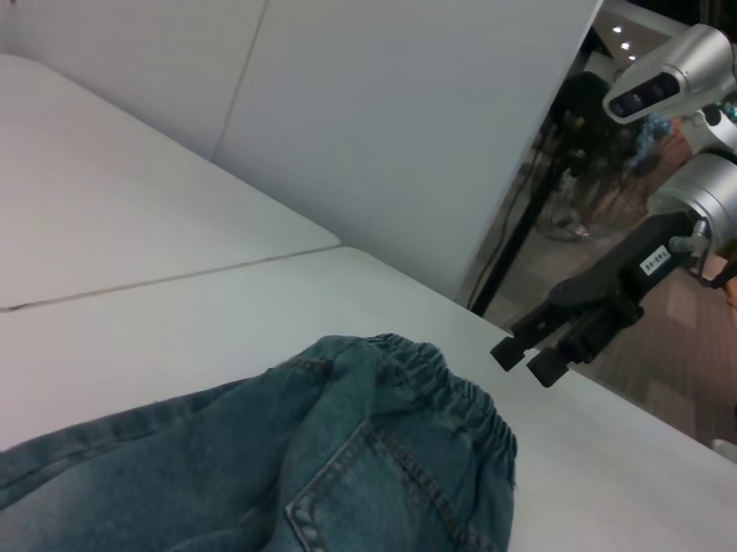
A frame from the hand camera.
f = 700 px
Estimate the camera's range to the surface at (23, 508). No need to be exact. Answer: about 29 cm
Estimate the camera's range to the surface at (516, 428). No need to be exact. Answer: about 58 cm
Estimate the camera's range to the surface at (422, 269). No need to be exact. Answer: about 87 cm
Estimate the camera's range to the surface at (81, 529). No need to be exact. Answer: about 29 cm
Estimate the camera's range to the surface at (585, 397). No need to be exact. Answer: about 72 cm
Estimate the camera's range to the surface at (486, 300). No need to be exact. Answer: about 174 cm
